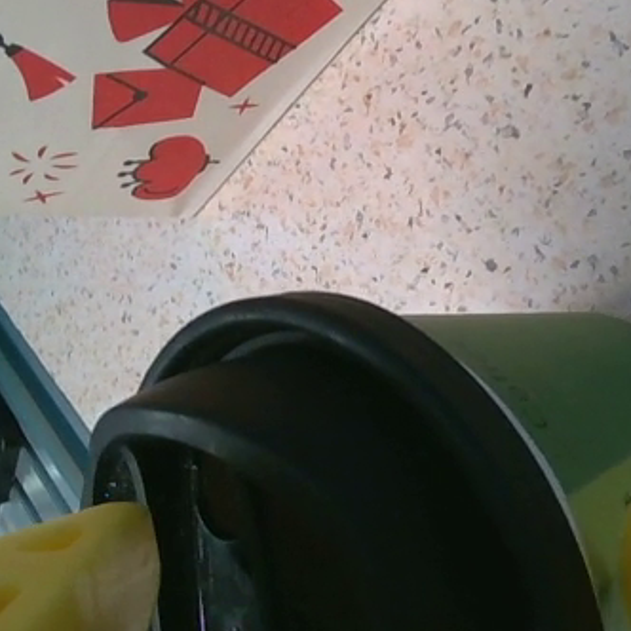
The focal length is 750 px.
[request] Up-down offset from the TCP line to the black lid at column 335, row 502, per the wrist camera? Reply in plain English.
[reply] Go 1.6 cm up.
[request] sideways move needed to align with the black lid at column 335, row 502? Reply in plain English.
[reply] It's 0.5 cm left.
